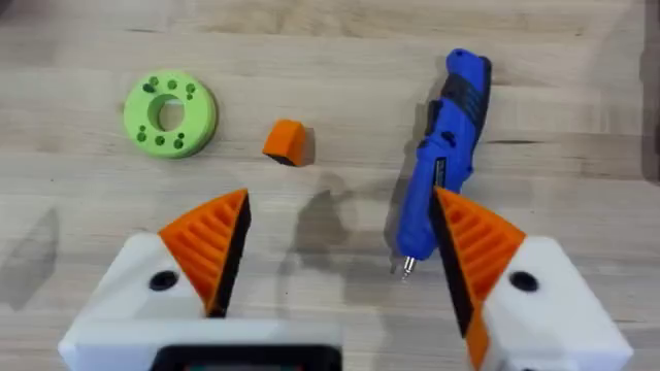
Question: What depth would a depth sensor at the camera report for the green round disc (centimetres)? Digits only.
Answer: 37.7

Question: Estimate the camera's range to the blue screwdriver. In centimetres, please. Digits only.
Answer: 34.9

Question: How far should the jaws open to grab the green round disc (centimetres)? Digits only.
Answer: 9.1

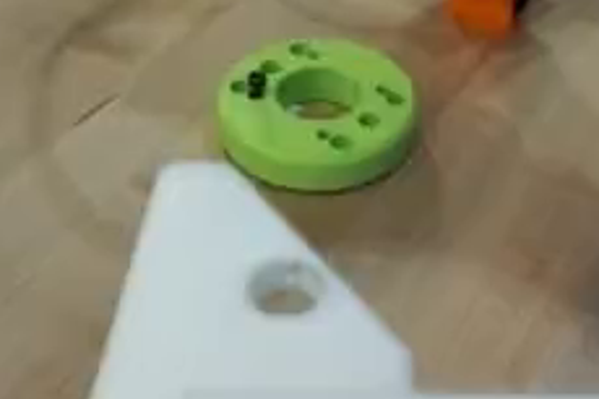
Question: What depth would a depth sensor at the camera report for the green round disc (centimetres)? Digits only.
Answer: 44.3

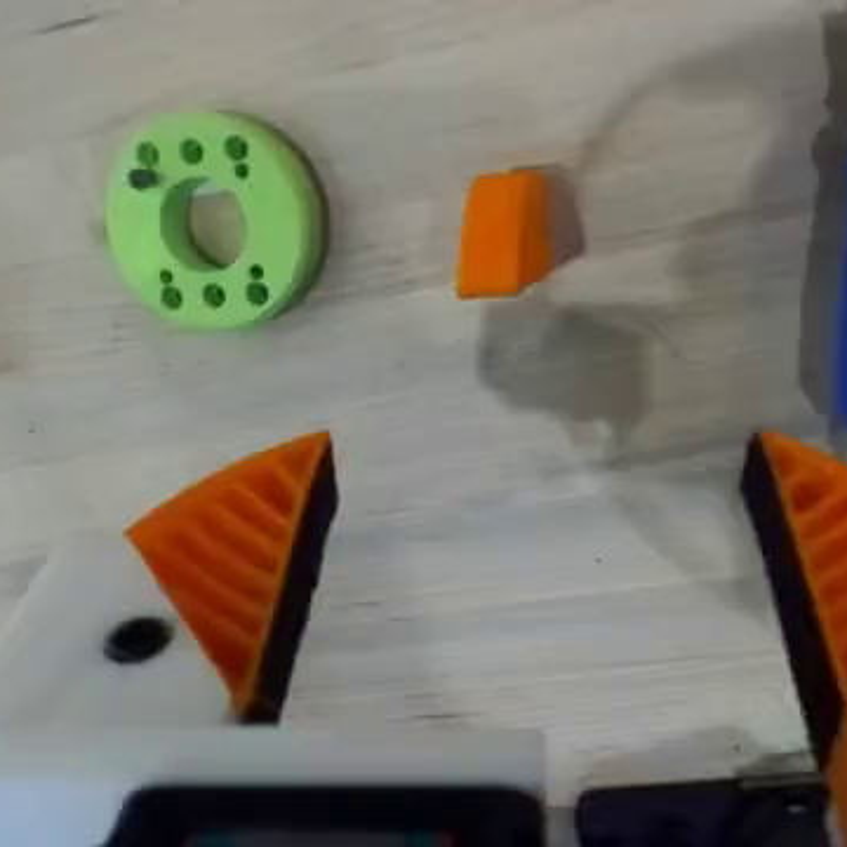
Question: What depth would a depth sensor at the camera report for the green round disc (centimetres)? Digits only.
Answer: 34.1

